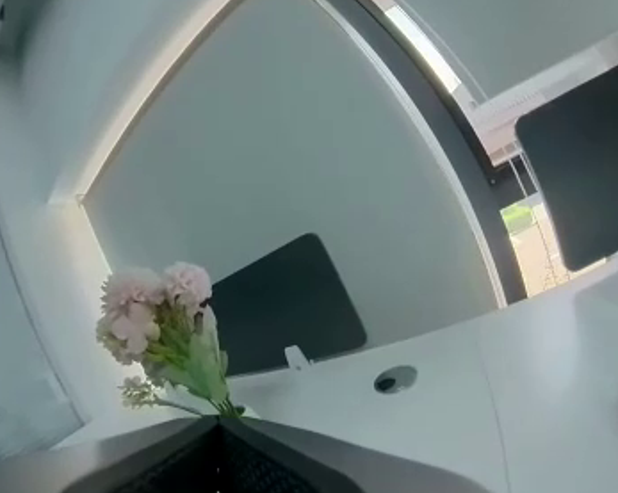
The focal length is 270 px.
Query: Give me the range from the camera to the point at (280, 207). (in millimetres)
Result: 696 mm.
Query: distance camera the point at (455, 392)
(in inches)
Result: 11.7 in.
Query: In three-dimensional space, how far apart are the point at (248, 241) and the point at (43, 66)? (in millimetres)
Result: 1359 mm.
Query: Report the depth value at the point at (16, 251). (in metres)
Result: 0.688 m.
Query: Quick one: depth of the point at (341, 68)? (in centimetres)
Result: 59.7 cm.
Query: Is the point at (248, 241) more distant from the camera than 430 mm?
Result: Yep.
